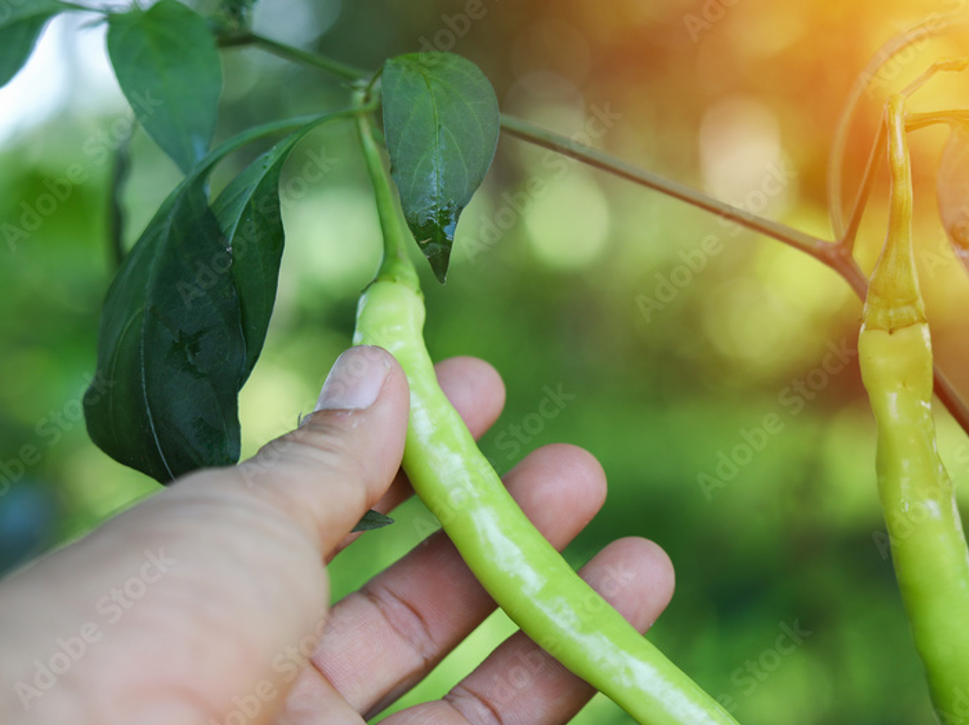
For a 0.02 m opening, is the green leaf at (190,319) narrow enough?
no
Roughly how long would you say the green leaf at (190,319) is?
0.078 m
